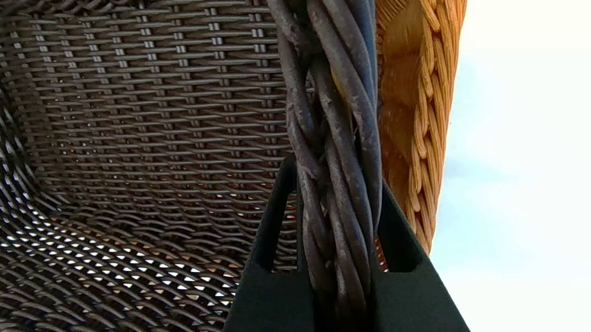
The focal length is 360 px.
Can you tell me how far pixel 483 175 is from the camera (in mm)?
259

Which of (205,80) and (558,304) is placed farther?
(558,304)

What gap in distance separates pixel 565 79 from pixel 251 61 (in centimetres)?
19.8

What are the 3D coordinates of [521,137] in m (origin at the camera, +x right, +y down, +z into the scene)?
(0.154, -0.019, 0.244)

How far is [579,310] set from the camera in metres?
0.259

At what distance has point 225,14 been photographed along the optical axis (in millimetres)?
223

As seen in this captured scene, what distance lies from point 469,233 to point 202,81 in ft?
0.747

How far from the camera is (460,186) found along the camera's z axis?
0.878ft

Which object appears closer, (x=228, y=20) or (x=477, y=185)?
(x=228, y=20)

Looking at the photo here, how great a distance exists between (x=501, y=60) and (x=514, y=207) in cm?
10.5

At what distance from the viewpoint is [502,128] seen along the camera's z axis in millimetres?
246

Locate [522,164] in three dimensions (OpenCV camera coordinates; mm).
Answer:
(158, -1, 248)

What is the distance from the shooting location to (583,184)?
0.237 metres

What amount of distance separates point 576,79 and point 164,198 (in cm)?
29.2

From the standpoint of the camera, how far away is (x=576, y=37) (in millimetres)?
218

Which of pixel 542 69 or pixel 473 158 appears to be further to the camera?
pixel 473 158

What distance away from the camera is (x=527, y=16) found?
0.224 meters

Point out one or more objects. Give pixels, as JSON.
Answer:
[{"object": "orange-tan basket", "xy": [417, 112]}]
